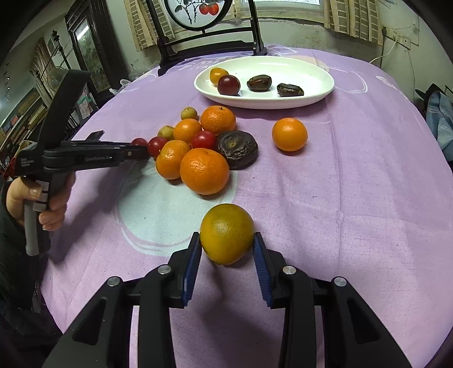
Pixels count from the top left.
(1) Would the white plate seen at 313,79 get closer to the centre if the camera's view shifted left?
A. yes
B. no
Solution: B
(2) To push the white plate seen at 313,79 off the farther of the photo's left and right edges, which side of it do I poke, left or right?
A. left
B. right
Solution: B
